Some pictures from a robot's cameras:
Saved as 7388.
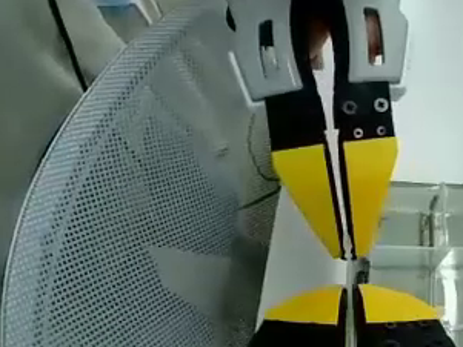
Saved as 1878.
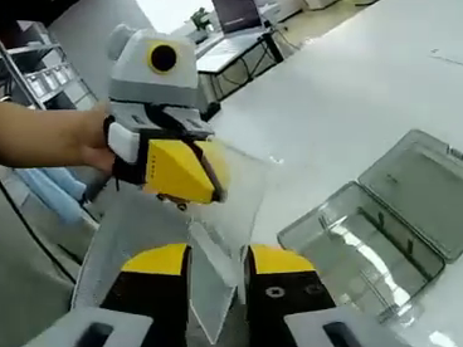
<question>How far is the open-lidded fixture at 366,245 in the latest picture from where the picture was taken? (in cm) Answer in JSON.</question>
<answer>{"result_cm": 27.9}</answer>
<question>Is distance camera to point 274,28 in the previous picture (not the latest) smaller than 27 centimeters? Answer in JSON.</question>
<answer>{"result": true}</answer>
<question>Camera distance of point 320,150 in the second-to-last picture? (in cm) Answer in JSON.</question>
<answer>{"result_cm": 11.7}</answer>
